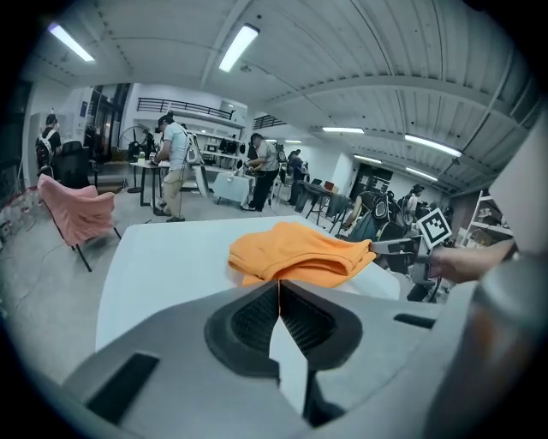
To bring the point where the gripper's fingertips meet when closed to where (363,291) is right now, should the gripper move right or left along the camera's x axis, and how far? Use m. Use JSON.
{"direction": "right", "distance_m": 0.243}

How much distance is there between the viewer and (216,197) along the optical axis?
2.88 metres

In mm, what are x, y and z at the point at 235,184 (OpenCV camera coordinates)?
(-773, -610, 2357)

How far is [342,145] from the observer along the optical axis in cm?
454.0

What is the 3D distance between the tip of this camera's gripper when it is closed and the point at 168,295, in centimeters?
23.9

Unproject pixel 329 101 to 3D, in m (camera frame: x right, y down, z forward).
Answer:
(1.212, -2.657, 2.263)

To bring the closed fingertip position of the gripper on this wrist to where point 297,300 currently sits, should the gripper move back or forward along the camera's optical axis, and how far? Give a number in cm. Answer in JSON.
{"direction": "back", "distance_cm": 2.7}

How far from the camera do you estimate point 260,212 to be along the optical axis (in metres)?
2.77

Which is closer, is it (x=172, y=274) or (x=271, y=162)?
(x=172, y=274)

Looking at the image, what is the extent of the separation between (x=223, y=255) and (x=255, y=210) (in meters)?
2.46

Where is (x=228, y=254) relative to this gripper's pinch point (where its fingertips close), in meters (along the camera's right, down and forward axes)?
(-0.140, 0.049, 0.222)

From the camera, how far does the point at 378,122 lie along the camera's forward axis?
219.8 cm

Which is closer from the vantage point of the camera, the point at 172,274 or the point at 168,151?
the point at 172,274

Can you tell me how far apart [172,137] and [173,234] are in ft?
5.50

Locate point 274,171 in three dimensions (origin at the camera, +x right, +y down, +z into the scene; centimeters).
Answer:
(-4.1, -88.8, 242.3)

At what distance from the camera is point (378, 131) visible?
2.60 m

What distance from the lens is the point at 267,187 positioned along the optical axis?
2574 mm

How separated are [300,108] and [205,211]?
144.84 inches

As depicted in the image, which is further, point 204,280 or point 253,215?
point 253,215

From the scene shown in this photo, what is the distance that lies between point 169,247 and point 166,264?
6.5 centimetres

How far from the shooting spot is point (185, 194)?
259.4 cm

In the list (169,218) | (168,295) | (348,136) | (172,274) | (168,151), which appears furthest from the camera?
(348,136)

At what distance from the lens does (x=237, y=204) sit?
9.314 feet

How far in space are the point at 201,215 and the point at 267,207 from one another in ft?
5.11

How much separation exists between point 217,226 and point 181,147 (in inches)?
62.00

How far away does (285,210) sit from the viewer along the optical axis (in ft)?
10.82

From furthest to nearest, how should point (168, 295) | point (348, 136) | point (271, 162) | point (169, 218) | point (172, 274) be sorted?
point (348, 136)
point (271, 162)
point (169, 218)
point (172, 274)
point (168, 295)
